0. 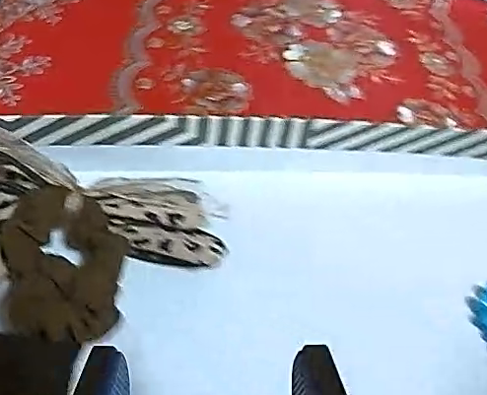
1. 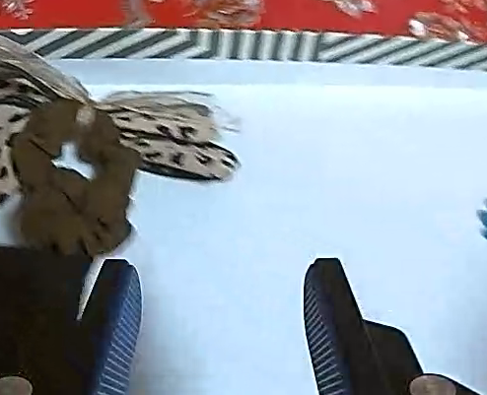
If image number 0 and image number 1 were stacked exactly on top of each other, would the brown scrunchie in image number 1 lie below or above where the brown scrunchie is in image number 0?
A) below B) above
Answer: B
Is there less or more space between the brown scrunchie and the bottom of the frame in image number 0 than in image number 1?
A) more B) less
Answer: B
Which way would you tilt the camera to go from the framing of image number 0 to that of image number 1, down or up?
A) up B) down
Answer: B
